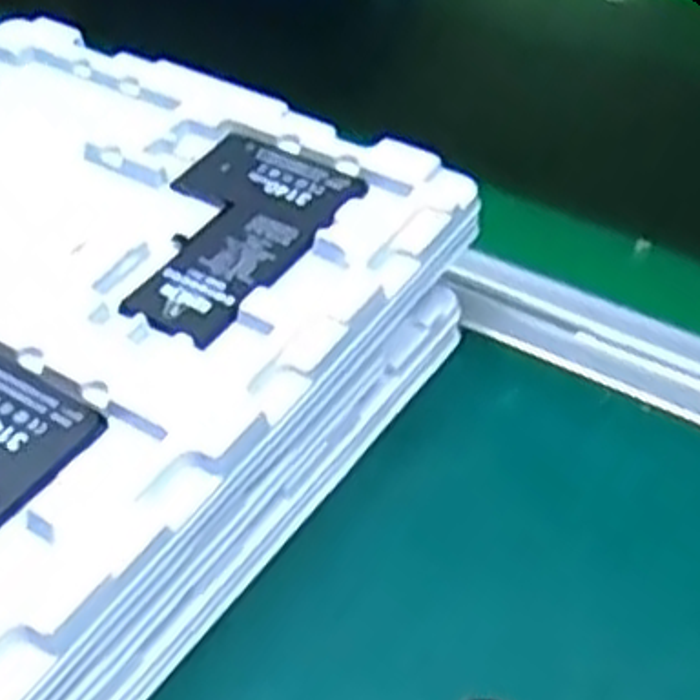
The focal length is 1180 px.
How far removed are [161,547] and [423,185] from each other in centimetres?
16.0

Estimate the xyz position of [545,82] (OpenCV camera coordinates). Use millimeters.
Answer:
(109, -148, 655)

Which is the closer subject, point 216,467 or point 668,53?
point 216,467

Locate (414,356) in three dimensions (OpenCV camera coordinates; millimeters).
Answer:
(22, 2, 399)

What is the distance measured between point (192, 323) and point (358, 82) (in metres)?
0.36

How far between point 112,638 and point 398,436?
130mm

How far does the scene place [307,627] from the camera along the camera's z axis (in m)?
0.34

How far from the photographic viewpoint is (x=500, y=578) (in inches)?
13.80

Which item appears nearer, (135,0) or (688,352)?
(688,352)

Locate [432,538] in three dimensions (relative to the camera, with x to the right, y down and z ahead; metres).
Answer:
(0.024, 0.056, 0.360)

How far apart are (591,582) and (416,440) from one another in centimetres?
7.2

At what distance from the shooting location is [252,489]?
330 millimetres

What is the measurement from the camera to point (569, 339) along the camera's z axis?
0.43m

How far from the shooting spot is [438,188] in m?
0.40

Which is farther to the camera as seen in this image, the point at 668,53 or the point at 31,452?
the point at 668,53

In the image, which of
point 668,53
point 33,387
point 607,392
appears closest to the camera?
point 33,387

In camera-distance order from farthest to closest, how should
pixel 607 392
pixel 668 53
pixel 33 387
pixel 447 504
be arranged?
pixel 668 53 > pixel 607 392 > pixel 447 504 > pixel 33 387

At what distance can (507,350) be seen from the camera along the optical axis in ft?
1.37

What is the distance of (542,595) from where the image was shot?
34.7 centimetres

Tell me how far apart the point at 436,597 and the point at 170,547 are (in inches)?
3.37

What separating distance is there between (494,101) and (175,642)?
0.42 m

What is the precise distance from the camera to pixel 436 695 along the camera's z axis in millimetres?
322

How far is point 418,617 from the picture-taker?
342 mm
